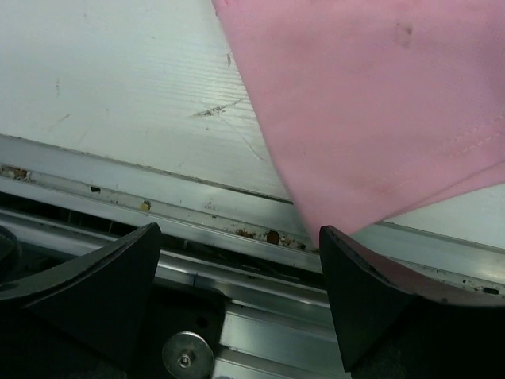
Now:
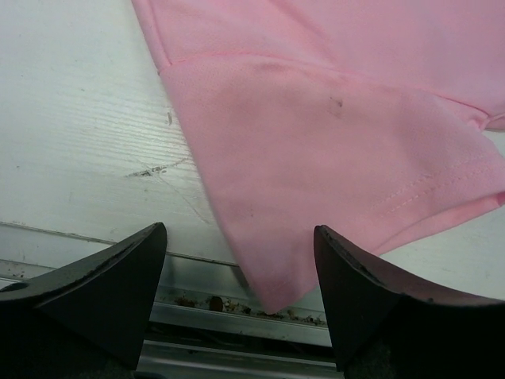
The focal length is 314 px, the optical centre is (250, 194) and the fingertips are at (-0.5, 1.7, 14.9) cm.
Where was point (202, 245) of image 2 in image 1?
[258, 180]
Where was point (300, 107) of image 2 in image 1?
[361, 38]
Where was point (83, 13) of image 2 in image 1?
out of view
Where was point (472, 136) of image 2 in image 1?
out of view
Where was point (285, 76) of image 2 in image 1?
[345, 3]
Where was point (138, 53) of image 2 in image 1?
out of view
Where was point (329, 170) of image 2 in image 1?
[390, 107]
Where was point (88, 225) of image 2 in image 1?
[161, 159]
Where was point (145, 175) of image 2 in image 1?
[207, 115]
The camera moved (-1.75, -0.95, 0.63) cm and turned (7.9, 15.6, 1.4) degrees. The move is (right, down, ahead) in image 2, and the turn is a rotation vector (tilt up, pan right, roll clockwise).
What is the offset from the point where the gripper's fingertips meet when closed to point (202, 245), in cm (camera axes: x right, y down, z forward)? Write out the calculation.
Match in image 1: (258, 180)
Lens distortion: small
With the camera's turn undone = (258, 180) rotated by (-7.9, -15.6, -1.4) degrees = (171, 225)
Parallax in x = 171 − 202 = -31 px
Pixels from centre = 171 − 250 = -79 px
Depth = (focal length × move right − pixels from centre × move ahead) ÷ parallax = (314 × (-1.75) − (-79) × 0.63) ÷ (-31) = (-549.5 − (-49.77)) ÷ (-31) = -499.73 ÷ (-31) = 16.1 cm
Right of the camera = (x − centre x) × depth ÷ focal length = (202 − 250) × 16.1 ÷ 314 = -2.5 cm
Down from the camera = (y − centre y) × depth ÷ focal length = (245 − 194) × 16.1 ÷ 314 = 2.6 cm
From the fingertips = (right, down, depth) − fingertips = (-2.5, 2.6, 16.1) − (-0.5, 1.7, 14.9) = (-2.0, 0.9, 1.2) cm
Would closing now pinch that exact spot? maybe
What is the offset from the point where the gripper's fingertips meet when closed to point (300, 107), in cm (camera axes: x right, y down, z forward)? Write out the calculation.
Match in image 1: (361, 38)
Lens distortion: small
With the camera's turn undone = (361, 38) rotated by (-7.9, -15.6, -1.4) degrees = (265, 94)
Parallax in x = 265 − 300 = -35 px
Pixels from centre = 265 − 250 = 15 px
Depth = (focal length × move right − pixels from centre × move ahead) ÷ parallax = (314 × (-1.75) − 15 × 0.63) ÷ (-35) = (-549.5 − 9.45) ÷ (-35) = -558.95 ÷ (-35) = 16.0 cm
Right of the camera = (x − centre x) × depth ÷ focal length = (300 − 250) × 16.0 ÷ 314 = 2.5 cm
Down from the camera = (y − centre y) × depth ÷ focal length = (107 − 194) × 16.0 ÷ 314 = -4.4 cm
From the fingertips = (right, down, depth) − fingertips = (2.5, -4.4, 16.0) − (-0.5, 1.7, 14.9) = (3.0, -6.1, 1.1) cm
Would closing now pinch that exact spot? no
